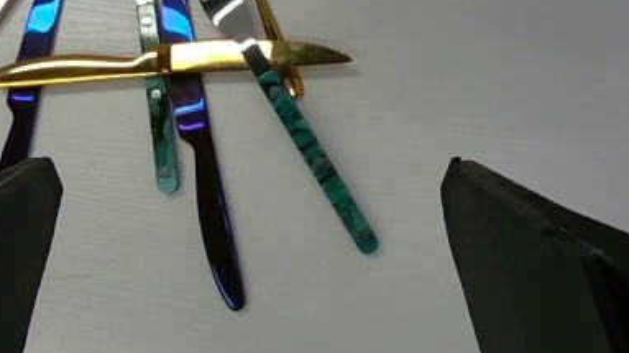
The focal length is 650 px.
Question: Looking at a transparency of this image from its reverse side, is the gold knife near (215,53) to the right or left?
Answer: Right.

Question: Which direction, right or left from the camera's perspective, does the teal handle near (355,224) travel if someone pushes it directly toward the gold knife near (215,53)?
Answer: Left.

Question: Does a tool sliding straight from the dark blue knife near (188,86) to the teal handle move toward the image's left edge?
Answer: No.

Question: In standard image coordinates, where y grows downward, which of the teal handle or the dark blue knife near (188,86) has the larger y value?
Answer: The teal handle.

